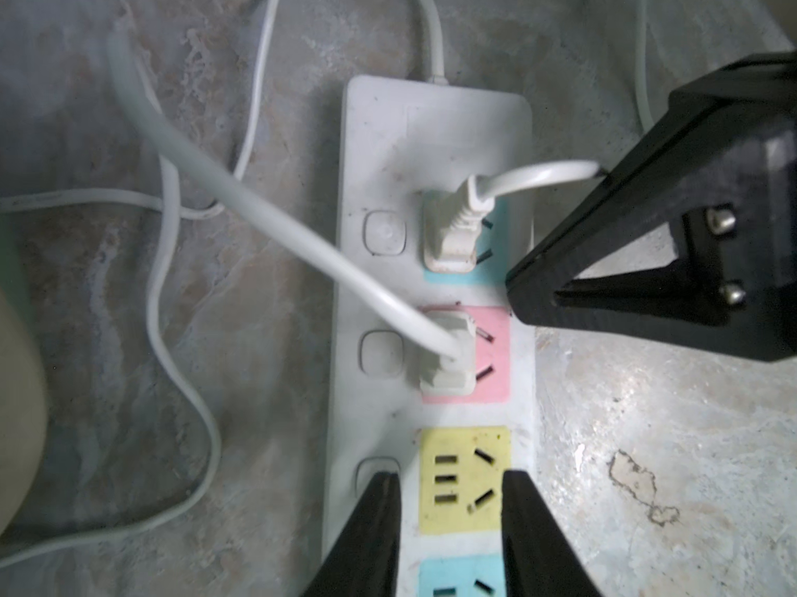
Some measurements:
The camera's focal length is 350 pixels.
how far is the power strip off the gripper centerline, left or right in cm? Round it.
Answer: 1 to the left
In the gripper's camera frame: up or down to point at the power strip?
Answer: up
What's the approach-axis offset to the power strip from the fingertips in cm? Round it. Leave out the unit.
Answer: 9
